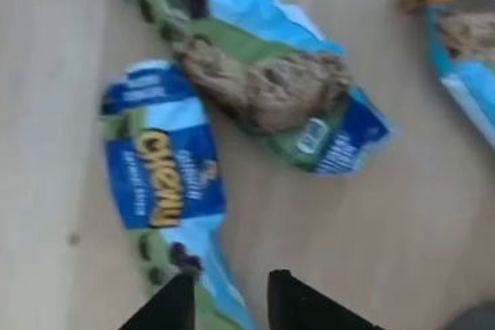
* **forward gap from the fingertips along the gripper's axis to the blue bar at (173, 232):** 3 centimetres
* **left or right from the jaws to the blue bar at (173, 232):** left
